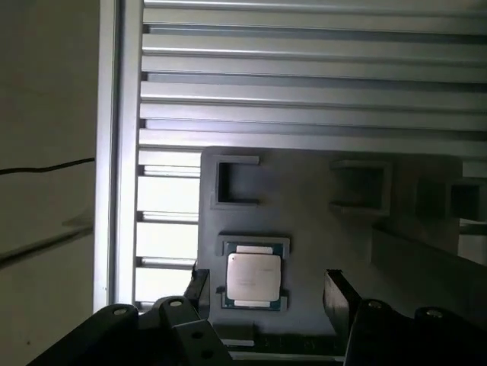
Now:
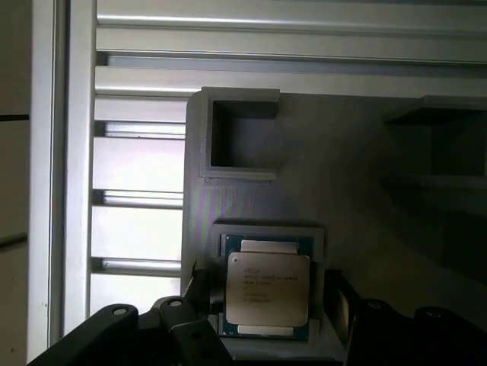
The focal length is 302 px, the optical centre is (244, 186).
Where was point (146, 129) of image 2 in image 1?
[173, 170]
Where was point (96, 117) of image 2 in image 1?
[139, 162]
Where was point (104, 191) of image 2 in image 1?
[144, 212]
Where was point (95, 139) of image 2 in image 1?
[139, 177]
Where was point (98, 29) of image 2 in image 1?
[141, 103]
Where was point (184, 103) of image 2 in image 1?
[199, 153]
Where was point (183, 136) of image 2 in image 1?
[198, 174]
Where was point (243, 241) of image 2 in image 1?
[237, 246]
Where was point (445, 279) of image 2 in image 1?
[372, 271]
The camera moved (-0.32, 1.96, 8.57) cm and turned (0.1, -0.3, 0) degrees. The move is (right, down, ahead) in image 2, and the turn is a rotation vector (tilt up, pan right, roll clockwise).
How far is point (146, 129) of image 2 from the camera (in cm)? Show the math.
Match in image 1: (173, 170)
Lens distortion: small
With the camera's turn undone = (173, 170) rotated by (-0.1, 0.3, 0) degrees = (175, 171)
Parallax in y = 171 - 129 = 42 px
Pixels from centre = 171 - 186 = -15 px
Depth = (focal length × move down - pixels from centre × move ahead) / parallax = (302 × 1.96 - (-15) × 8.57) / 42 = (591.92 - (-128.55)) / 42 = 720.47 / 42 = 17.2 cm
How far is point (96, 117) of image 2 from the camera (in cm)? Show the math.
Match in image 1: (139, 162)
Lens distortion: small
With the camera's turn undone = (139, 162) rotated by (-0.1, 0.3, 0) degrees = (141, 163)
Parallax in y = 163 - 117 = 46 px
Pixels from centre = 163 - 186 = -23 px
Depth = (focal length × move down - pixels from centre × move ahead) / parallax = (302 × 1.96 - (-23) × 8.57) / 46 = (591.92 - (-197.11)) / 46 = 789.03 / 46 = 17.2 cm
